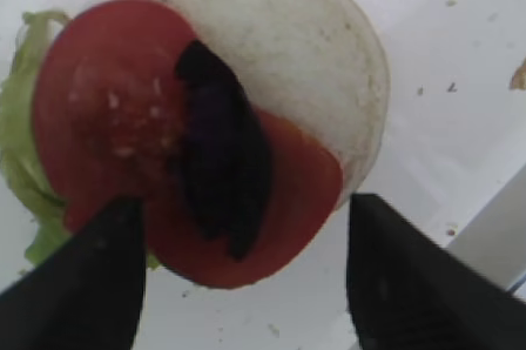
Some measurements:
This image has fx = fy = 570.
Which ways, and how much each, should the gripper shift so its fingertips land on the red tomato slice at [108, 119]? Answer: Left 3.4cm / up 1.4cm / forward 3.0cm.
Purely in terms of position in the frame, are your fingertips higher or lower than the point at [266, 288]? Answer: Higher.
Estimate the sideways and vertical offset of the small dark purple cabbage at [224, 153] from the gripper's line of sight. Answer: Left 0.5cm / up 0.9cm.
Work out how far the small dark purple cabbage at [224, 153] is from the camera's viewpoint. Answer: 13.8cm.
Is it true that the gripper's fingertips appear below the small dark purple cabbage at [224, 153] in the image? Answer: Yes.
